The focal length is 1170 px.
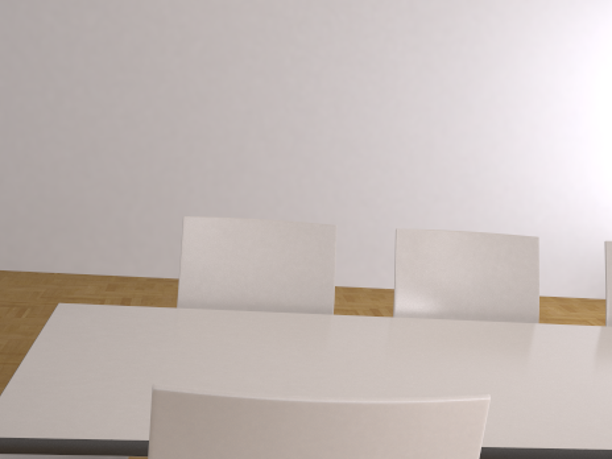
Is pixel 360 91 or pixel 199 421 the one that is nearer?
pixel 199 421

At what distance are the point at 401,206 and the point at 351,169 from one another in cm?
44

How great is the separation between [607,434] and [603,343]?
35.8 inches

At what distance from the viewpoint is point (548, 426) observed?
227 cm

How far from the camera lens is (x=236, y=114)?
797cm

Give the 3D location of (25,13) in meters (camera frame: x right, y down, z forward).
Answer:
(-1.80, -1.40, 7.77)

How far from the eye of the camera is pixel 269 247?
3678 millimetres

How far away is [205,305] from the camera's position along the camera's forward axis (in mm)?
3613

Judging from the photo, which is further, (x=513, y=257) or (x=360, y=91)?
(x=360, y=91)

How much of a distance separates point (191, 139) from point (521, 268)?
454 centimetres

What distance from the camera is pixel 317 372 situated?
2.61m

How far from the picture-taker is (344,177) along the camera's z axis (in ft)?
26.6

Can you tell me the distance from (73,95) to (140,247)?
3.59 feet

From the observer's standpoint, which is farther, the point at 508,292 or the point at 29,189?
the point at 29,189

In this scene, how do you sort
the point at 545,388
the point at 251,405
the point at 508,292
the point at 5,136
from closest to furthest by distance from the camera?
the point at 251,405
the point at 545,388
the point at 508,292
the point at 5,136

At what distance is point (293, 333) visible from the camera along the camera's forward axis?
3.02 m

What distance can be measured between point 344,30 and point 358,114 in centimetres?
57

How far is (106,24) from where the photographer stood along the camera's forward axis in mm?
7826

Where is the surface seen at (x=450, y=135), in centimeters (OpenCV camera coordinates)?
(101, -66, 812)

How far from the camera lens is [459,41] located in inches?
317

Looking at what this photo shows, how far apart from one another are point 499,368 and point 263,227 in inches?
45.7

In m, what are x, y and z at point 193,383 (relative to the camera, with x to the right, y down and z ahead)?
(-0.23, 0.31, 2.46)

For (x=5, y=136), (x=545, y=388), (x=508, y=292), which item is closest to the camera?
(x=545, y=388)
